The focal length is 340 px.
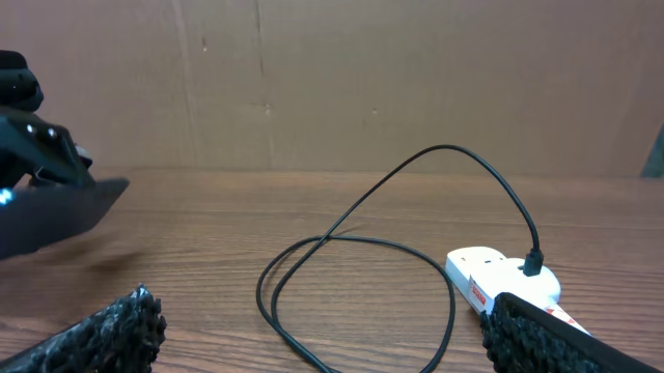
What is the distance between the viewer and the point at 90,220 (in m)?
0.351

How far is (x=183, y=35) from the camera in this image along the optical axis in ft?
1.870

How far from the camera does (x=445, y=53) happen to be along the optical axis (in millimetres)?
537

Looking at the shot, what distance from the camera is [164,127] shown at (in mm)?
643

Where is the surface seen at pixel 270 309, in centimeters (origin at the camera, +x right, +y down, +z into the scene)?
(-5.8, 12.3, 33.2)

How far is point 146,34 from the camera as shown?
575 millimetres

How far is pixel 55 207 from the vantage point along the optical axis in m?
0.288

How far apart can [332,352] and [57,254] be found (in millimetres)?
375

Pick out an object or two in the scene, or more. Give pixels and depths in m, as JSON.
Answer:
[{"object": "socket", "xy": [498, 280], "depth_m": 0.288}, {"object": "brown cardboard wall", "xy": [416, 72], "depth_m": 0.553}]

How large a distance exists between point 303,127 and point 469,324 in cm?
42.2

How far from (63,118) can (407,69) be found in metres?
0.661

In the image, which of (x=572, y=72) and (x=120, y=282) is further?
(x=572, y=72)

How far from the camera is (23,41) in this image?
1.977ft

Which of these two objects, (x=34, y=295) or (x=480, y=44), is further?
(x=480, y=44)

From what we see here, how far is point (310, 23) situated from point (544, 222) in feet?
1.502

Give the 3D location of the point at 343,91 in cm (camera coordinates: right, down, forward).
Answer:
(2.6, -16.1, 57.9)

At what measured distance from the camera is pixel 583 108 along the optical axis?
0.547 metres

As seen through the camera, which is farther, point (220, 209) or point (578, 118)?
point (578, 118)
